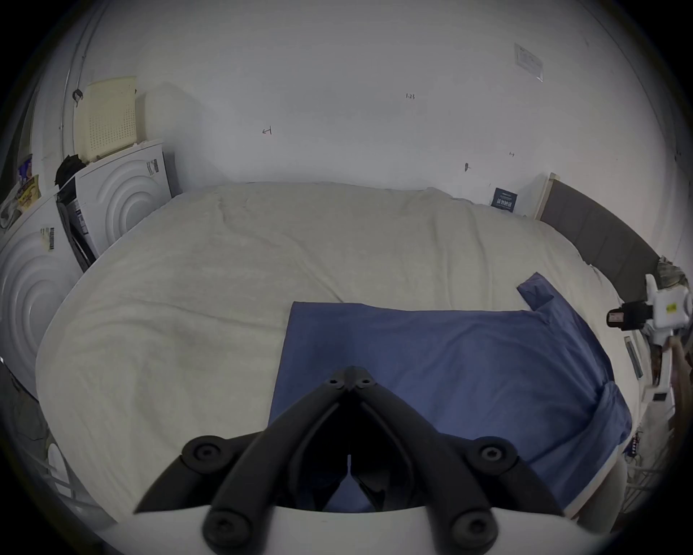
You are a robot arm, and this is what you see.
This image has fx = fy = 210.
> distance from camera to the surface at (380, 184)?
92.4cm.
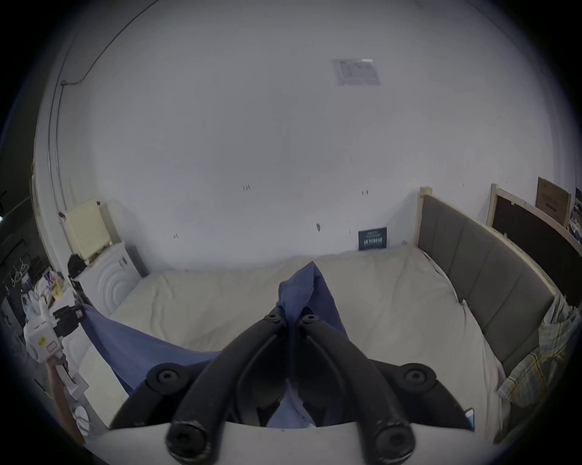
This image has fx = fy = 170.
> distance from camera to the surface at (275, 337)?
7.5cm.
